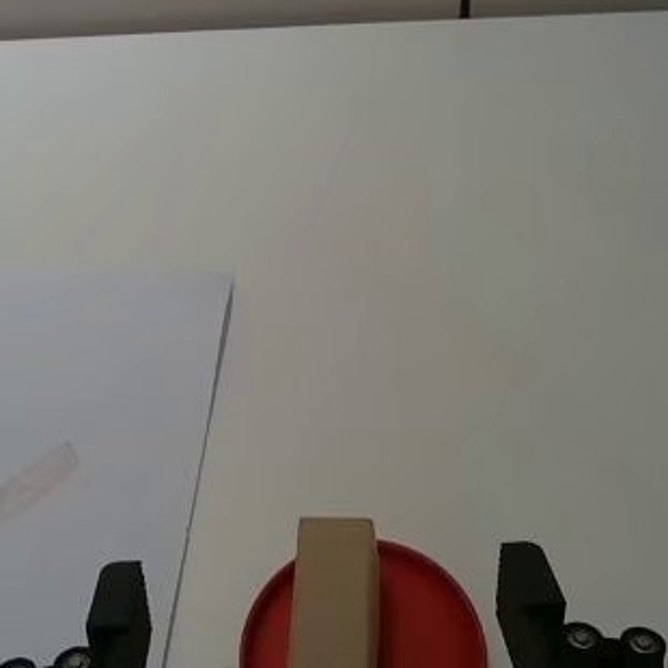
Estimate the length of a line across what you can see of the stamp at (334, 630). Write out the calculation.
True size ≈ 2.0 cm
Edges: (290, 629), (379, 631)
Size in the image = sqrt((379 - 290)^2 + (631 - 629)^2) = 89 px
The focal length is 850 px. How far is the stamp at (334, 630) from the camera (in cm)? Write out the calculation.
Distance from the camera = focal length * true size / size in the image = 850 * 2.0 / 89 = 19.1 cm
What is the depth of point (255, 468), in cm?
27.4
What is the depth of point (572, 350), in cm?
29.4
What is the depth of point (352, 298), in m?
0.32
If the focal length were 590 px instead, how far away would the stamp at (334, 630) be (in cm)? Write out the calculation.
Distance from the camera = focal length * true size / size in the image = 590 * 2.0 / 89 = 13.3 cm
